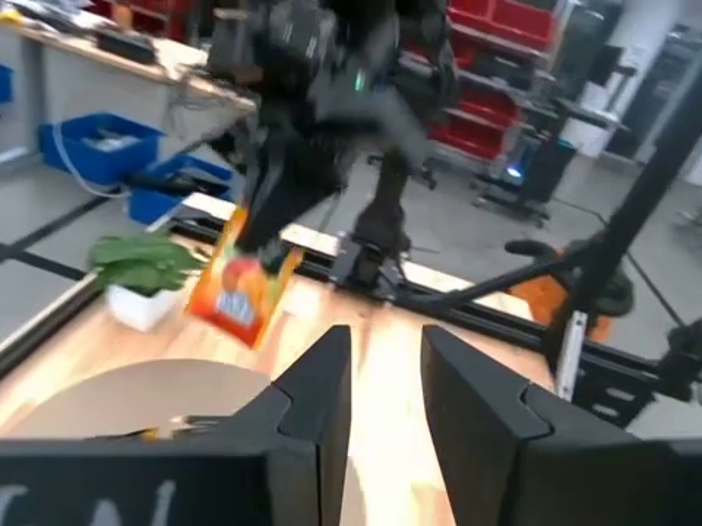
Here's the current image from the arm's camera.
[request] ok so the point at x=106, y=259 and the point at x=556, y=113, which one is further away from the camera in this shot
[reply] the point at x=556, y=113
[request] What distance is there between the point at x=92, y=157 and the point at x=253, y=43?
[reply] 2.67 m
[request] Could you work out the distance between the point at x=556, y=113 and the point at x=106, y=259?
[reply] 3.89 m
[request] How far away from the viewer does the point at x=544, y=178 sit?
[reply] 3.93 m
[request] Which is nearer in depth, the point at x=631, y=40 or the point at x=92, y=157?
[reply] the point at x=92, y=157
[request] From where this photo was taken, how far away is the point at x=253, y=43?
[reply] 0.27 m
